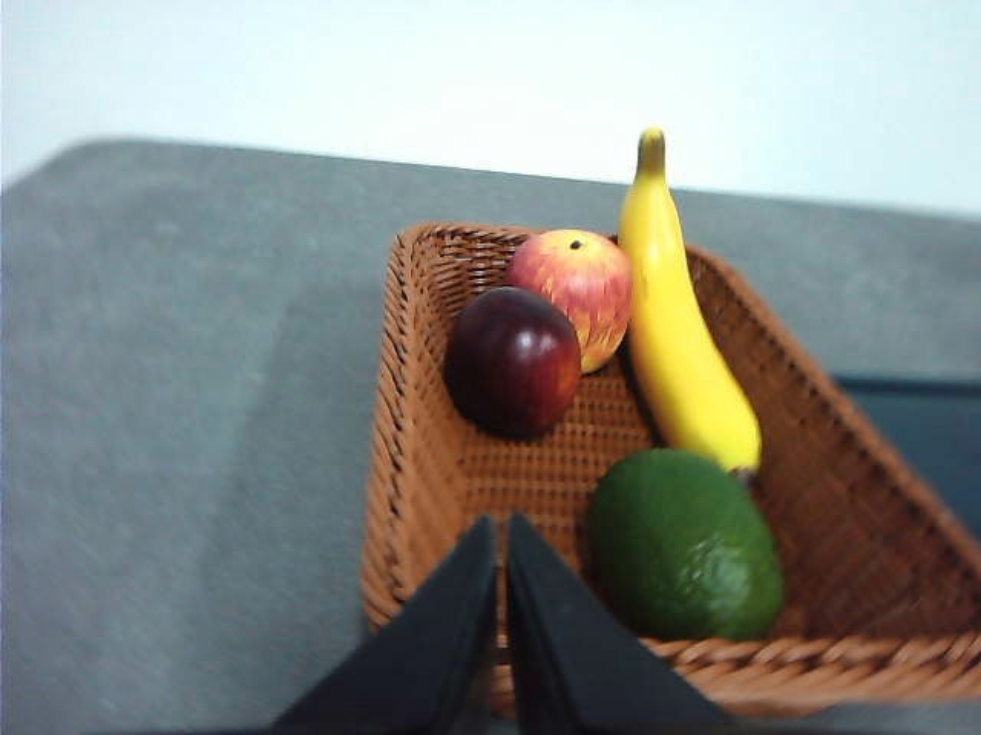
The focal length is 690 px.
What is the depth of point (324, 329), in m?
0.405
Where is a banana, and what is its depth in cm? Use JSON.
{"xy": [699, 406], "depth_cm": 31.1}
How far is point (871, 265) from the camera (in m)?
0.635
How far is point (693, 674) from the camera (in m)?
0.178
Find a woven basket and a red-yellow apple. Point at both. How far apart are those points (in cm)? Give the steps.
Woven basket: at (880, 620), depth ≈ 23.7 cm
Red-yellow apple: at (577, 268), depth ≈ 34.5 cm
Offset across the image ≈ 16.3 cm
Depth offset = 34.5 − 23.7 = 10.8 cm
Distance = √(offset across the image² + depth offset²) = √(16.3² + 10.8²) = 19.6 cm
